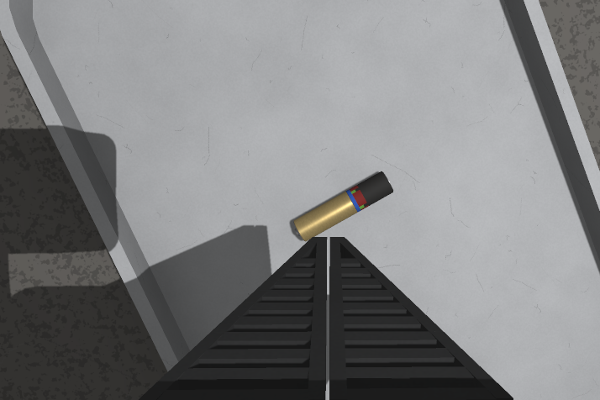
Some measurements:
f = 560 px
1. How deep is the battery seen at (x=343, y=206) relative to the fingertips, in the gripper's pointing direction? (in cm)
Around 7.9 centimeters forward.
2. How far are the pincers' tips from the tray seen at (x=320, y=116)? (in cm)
roughly 10.1 centimeters
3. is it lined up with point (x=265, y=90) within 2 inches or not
Yes
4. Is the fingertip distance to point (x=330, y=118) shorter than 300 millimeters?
Yes
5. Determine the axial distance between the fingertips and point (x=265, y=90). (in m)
0.102 meters forward.
